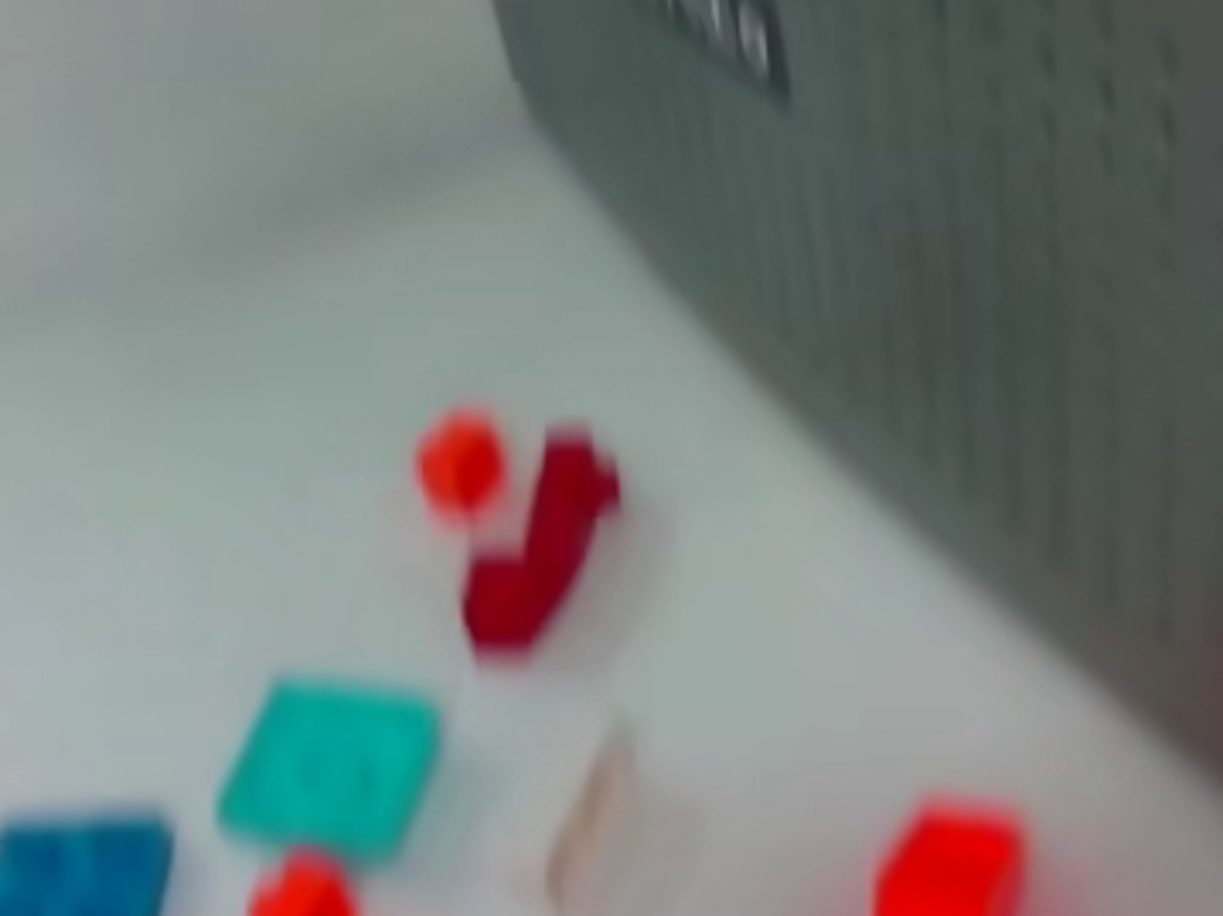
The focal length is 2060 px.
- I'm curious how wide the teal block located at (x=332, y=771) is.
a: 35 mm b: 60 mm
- a
